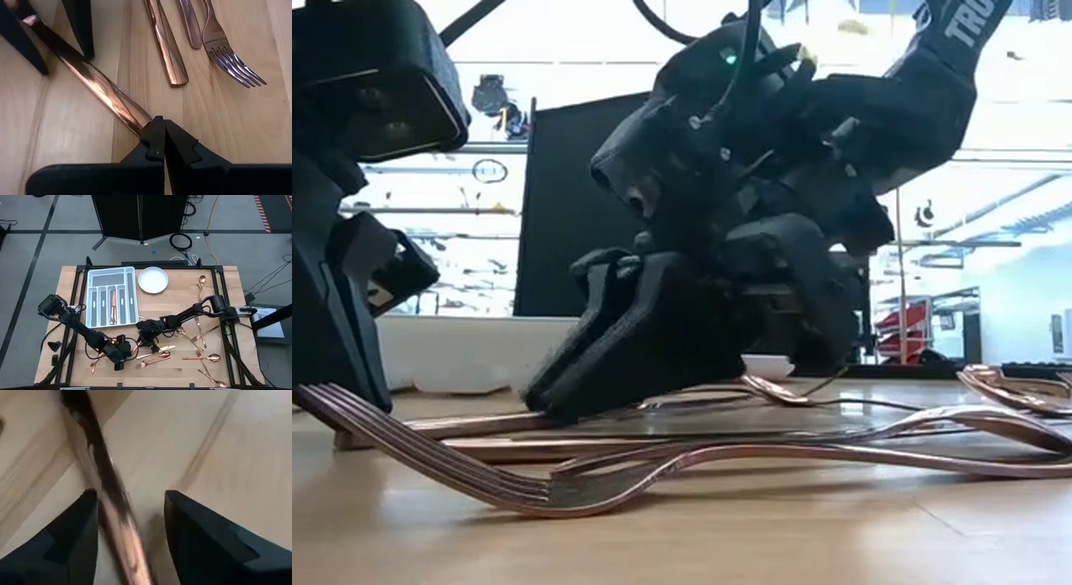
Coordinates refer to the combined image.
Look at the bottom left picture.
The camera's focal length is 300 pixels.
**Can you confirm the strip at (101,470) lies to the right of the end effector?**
no

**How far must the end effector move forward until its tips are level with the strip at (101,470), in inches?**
The along-axis distance from the fingertips to the strip at (101,470) works out to 0.5 in.

